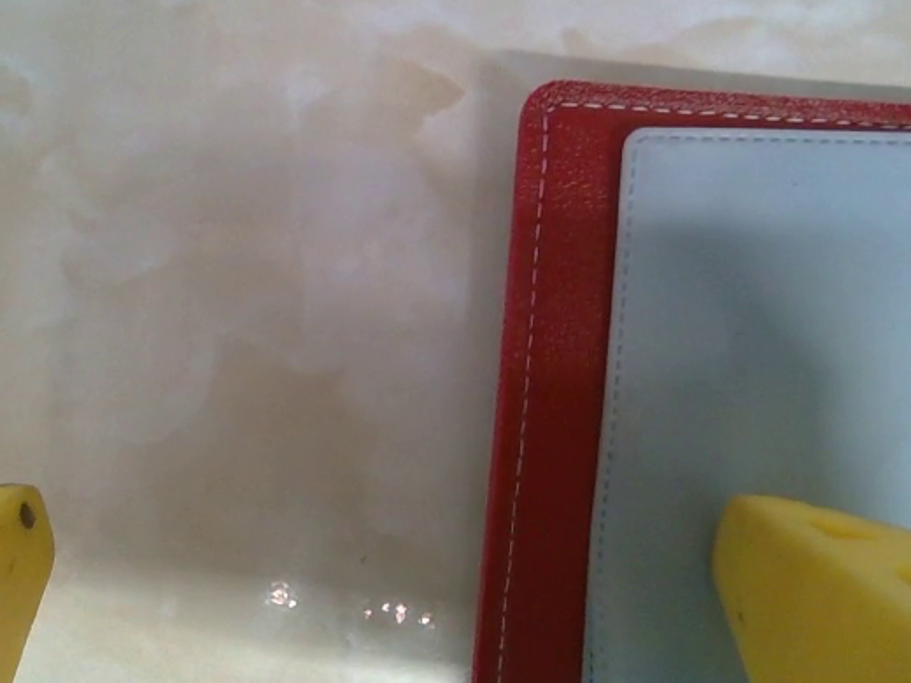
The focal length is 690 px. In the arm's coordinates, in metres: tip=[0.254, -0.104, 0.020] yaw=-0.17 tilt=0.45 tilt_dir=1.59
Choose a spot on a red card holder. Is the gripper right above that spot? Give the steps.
Red card holder: at (575, 123)
Going straight down, the gripper lands at: (388, 496)
Offset right in the picture ~ 0.026 m
Offset up in the picture ~ 0.055 m
Picture right, in the arm's axes = (cos(yaw), sin(yaw)) = (cos(-0.17), sin(-0.17)) = (0.986, -0.169)
Picture up, in the arm's axes = (-sin(yaw), cos(yaw)) = (0.169, 0.986)
Move = offset right * picture right + offset up * picture up = 0.026 * (0.986, -0.169) + 0.055 * (0.169, 0.986) = (0.035, 0.050) m
Target = tip + move = (0.254, -0.104) + (0.035, 0.050) = (0.289, -0.054) m
Distance to move = sqrt(0.035**2 + 0.050**2) = 0.061 m
Lined up (within 0.02 m)? 0.061 >= 0.02, so no
